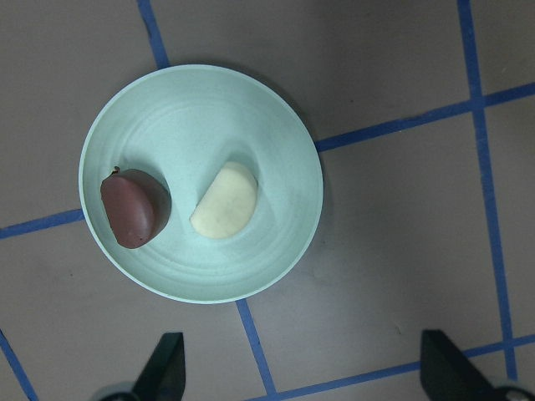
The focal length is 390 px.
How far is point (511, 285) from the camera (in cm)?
36.4
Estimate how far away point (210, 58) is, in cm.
31.4
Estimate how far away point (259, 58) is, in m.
0.314
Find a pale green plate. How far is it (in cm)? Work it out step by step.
Location: (182, 120)
Edge pixels: (78, 184), (322, 184)
Apparent size = 322 - 78 = 244 px
True size: about 19.8 cm
Distance from the camera = focal length * true size / apparent size = 390 * 19.8 / 244 = 31.6 cm
